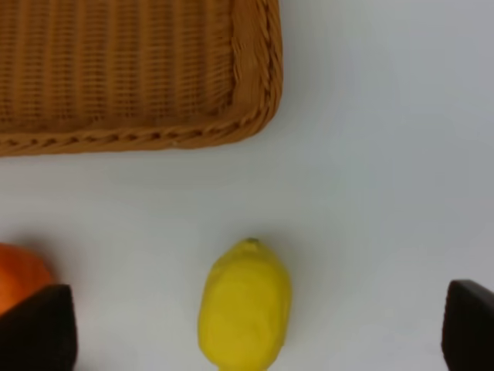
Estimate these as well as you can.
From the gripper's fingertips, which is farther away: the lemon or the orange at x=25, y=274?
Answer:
orange
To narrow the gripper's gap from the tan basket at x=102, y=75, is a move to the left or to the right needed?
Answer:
left
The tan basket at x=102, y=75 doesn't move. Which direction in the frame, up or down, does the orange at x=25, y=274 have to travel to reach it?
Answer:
up
